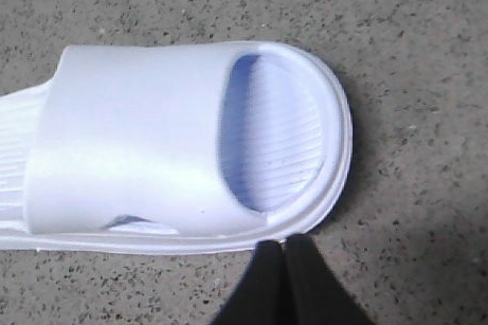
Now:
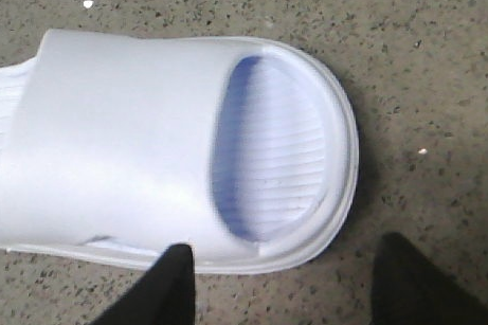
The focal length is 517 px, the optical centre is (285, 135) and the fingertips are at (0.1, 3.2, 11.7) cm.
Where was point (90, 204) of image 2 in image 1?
[113, 187]
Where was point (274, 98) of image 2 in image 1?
[273, 91]
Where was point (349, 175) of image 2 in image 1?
[344, 144]
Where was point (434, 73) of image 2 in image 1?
[418, 57]
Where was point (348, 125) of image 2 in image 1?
[341, 104]
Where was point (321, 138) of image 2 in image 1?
[317, 117]
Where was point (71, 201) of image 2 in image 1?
[96, 186]
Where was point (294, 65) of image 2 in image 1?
[290, 58]
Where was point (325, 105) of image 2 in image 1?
[319, 89]
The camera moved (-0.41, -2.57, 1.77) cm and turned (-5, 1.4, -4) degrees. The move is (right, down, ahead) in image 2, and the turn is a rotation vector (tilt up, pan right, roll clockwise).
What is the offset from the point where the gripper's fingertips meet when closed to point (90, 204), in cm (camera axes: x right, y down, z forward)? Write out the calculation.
Match in image 1: (113, 187)
Lens distortion: small
Without the rotation = (113, 187) rotated by (5, -1.4, 4) degrees = (98, 129)
Disparity in y = 129 − 204 = -75 px
Pixels from centre = 129 − 135 = -6 px
Depth = (focal length × move down − pixels from centre × move ahead) ÷ disparity = (517 × (-2.57) − (-6) × 1.77) ÷ (-75) = (-1328.69 − (-10.62)) ÷ (-75) = -1318.07 ÷ (-75) = 17.6 cm
Right of the camera = (x − centre x) × depth ÷ focal length = (90 − 285) × 17.6 ÷ 517 = -6.6 cm
Down from the camera = (y − centre y) × depth ÷ focal length = (204 − 135) × 17.6 ÷ 517 = 2.3 cm
From the fingertips = (right, down, depth) − fingertips = (-6.6, 2.3, 17.6) − (0.1, 3.2, 11.7) = (-6.7, -0.9, 5.9) cm
Between the fingers? no
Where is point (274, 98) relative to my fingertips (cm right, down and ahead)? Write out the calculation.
Match in image 1: (273, 91)
Lens distortion: small
Without the rotation = (273, 91) rotated by (5, -1.4, 4) degrees = (265, 44)
Disparity in y = 44 − 98 = -54 px
Pixels from centre = 44 − 135 = -91 px
Depth = (focal length × move down − pixels from centre × move ahead) ÷ disparity = (517 × (-2.57) − (-91) × 1.77) ÷ (-54) = (-1328.69 − (-161.07)) ÷ (-54) = -1167.62 ÷ (-54) = 21.6 cm
Right of the camera = (x − centre x) × depth ÷ focal length = (274 − 285) × 21.6 ÷ 517 = -0.5 cm
Down from the camera = (y − centre y) × depth ÷ focal length = (98 − 135) × 21.6 ÷ 517 = -1.5 cm
From the fingertips = (right, down, depth) − fingertips = (-0.5, -1.5, 21.6) − (0.1, 3.2, 11.7) = (-0.6, -4.7, 9.9) cm
Between the fingers? no
